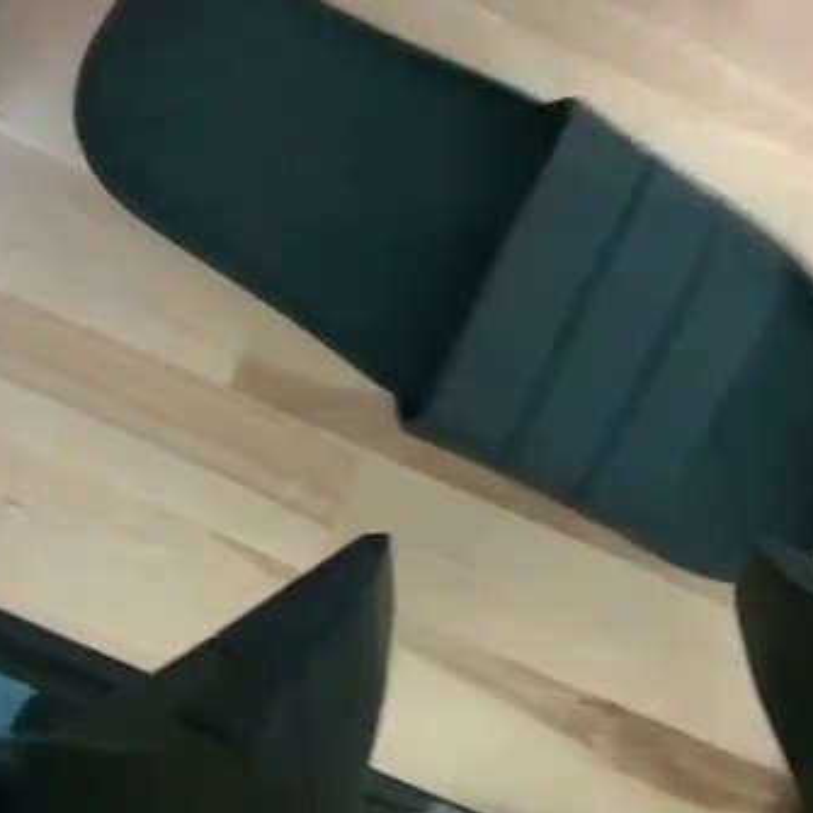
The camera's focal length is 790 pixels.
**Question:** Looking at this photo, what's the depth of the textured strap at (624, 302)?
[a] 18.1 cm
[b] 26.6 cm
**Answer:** [a]

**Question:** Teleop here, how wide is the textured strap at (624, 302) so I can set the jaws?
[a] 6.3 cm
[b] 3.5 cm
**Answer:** [a]

